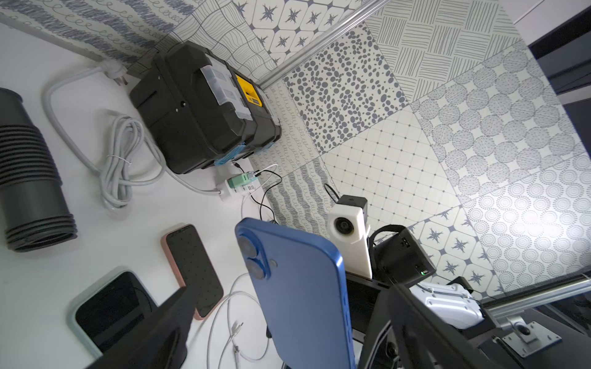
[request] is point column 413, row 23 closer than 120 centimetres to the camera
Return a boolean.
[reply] true
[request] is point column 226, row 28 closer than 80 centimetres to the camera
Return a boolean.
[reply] true
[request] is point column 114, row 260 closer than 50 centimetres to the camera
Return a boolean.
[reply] true
